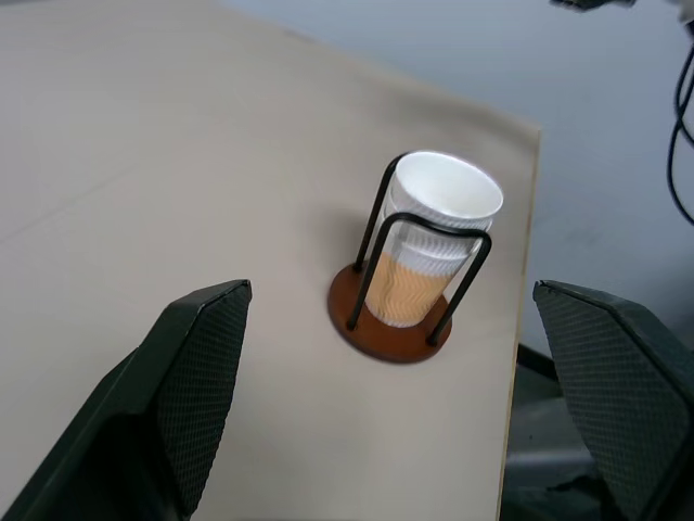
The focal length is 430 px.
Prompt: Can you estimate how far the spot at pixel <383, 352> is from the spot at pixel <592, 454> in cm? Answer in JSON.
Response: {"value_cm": 23.2}

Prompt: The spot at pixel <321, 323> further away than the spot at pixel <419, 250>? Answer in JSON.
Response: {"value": true}

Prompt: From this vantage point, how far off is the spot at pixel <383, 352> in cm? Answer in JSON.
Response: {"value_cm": 31.0}

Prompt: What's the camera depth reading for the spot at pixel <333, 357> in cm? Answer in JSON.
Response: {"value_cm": 30.8}

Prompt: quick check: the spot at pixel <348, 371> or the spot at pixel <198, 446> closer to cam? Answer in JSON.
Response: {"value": "spot at pixel <198, 446>"}

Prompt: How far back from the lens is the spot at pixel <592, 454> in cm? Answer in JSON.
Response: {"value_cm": 8.0}

